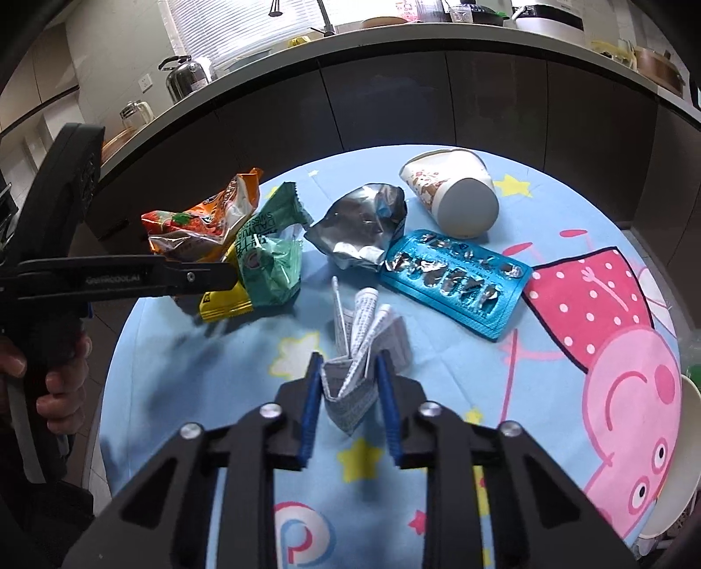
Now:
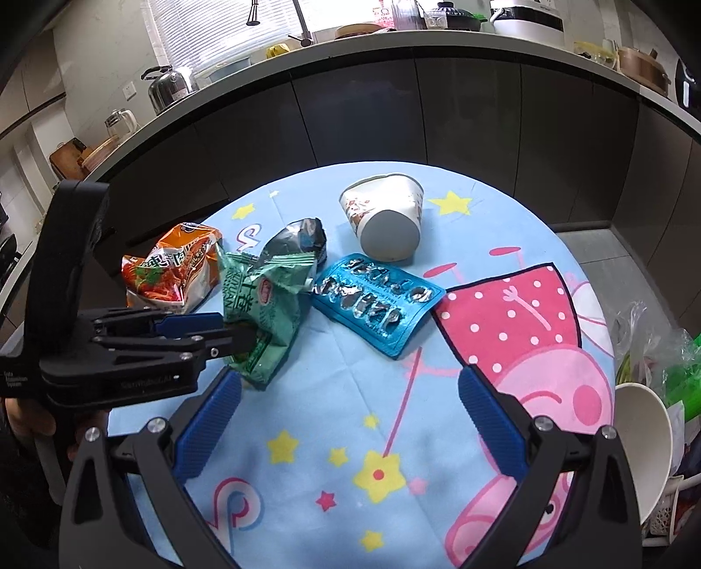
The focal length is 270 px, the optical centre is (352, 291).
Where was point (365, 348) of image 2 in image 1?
[457, 331]
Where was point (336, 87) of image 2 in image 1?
[365, 76]
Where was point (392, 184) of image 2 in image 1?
[460, 157]
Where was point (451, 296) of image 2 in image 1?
[536, 275]
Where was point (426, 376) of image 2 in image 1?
[527, 361]
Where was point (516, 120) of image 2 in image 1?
[543, 116]
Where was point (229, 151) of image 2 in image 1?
[252, 140]
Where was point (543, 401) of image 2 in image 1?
[632, 381]
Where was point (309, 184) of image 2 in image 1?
[352, 164]
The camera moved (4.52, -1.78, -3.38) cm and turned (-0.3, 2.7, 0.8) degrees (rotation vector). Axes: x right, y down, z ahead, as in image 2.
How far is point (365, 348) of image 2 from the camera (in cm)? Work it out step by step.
Match in image 1: (457, 331)
Lens distortion: too large to triangulate
Depth by eye ≈ 18.7 cm
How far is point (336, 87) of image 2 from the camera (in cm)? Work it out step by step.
Match in image 1: (365, 76)
Lens distortion: too large to triangulate
Depth by eye ≈ 57.0 cm
